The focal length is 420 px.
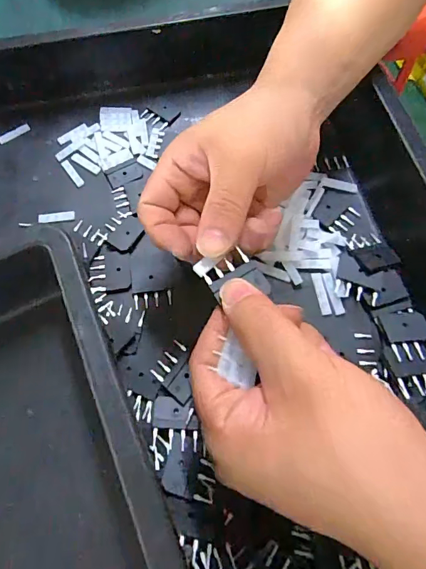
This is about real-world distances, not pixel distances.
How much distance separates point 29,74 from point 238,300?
292 mm

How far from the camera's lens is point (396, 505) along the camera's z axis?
0.617 feet

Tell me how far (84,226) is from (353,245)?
0.212m

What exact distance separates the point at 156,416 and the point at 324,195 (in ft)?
0.672

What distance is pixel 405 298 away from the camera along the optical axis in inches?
12.84

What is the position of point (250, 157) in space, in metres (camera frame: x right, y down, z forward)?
(0.021, -0.071, 0.225)

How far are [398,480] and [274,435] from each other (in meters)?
0.046

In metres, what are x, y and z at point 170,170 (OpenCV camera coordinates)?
(-0.026, -0.069, 0.242)

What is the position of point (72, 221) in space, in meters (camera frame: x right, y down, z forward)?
(-0.117, -0.053, 0.334)

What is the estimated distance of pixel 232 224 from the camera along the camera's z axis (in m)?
0.226

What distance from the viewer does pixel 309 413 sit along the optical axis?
19.5 centimetres

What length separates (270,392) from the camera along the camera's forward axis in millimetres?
200

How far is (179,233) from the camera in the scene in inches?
9.53

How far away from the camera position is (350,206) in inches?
13.68

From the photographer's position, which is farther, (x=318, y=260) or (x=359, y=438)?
(x=318, y=260)

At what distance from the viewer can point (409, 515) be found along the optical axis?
0.615ft

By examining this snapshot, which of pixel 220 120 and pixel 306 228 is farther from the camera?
pixel 306 228

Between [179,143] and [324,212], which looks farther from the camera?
[324,212]

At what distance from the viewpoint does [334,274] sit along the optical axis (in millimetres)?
332

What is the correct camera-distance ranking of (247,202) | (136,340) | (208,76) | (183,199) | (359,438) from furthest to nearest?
(208,76), (136,340), (183,199), (247,202), (359,438)

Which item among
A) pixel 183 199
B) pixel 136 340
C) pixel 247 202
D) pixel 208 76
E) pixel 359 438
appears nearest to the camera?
pixel 359 438

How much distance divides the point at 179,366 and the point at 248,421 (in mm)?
113

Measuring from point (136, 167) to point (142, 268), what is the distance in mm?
91
